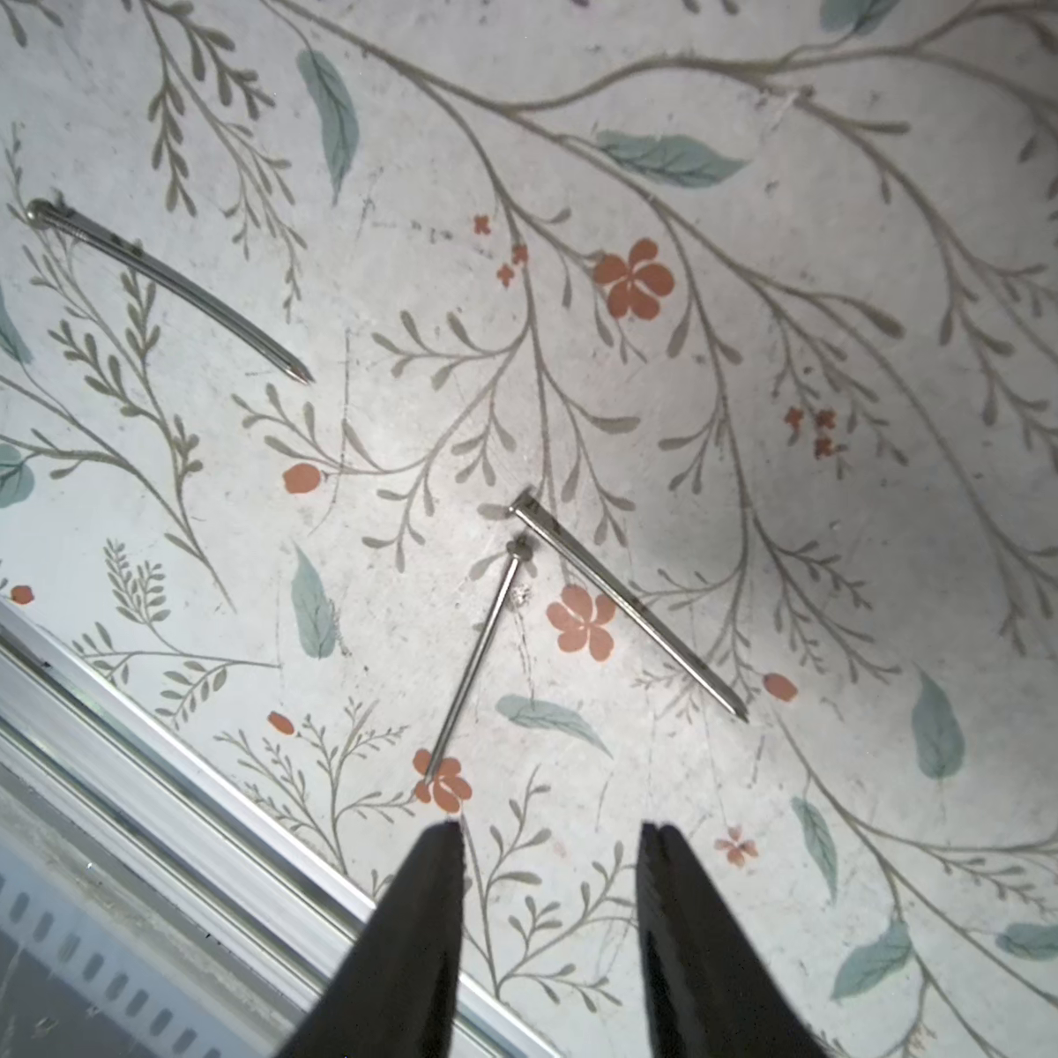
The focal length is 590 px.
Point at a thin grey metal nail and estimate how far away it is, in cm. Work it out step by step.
Location: (49, 214)
Opposite edges: (29, 203), (302, 363)
Span in pixels = √((302 - 29)² + (363 - 203)²) = 316 px
Real span ≈ 7.5 cm
Distance = focal length × real span / span in pixels = 590 × 7.5 / 316 = 14.0 cm
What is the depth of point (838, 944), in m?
0.157
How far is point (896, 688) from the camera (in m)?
0.136
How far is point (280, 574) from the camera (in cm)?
15.9
